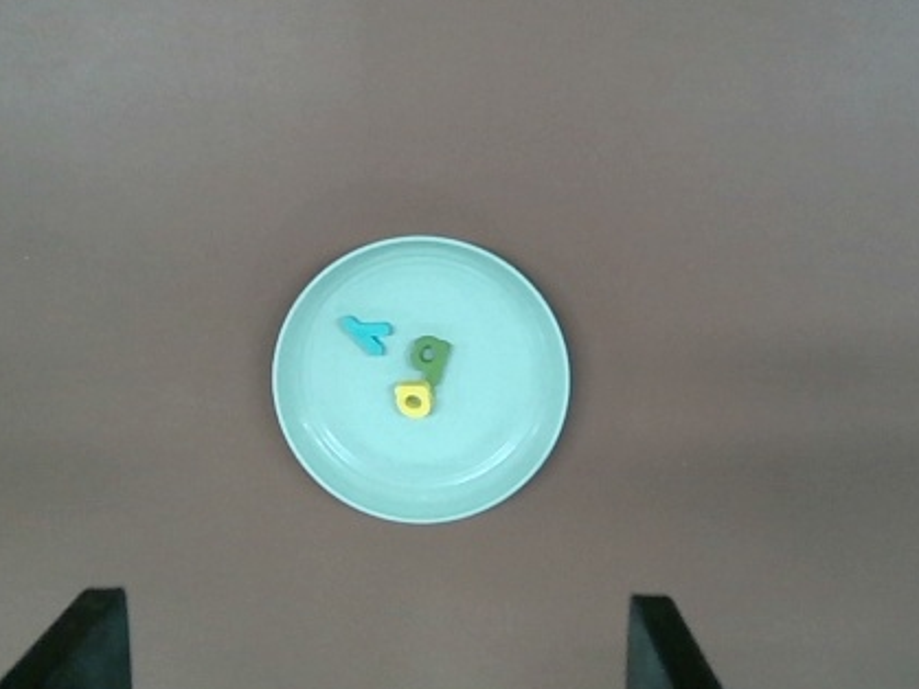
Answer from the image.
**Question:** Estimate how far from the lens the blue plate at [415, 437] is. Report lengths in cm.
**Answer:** About 59.5 cm

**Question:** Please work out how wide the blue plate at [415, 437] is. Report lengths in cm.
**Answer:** About 19.8 cm

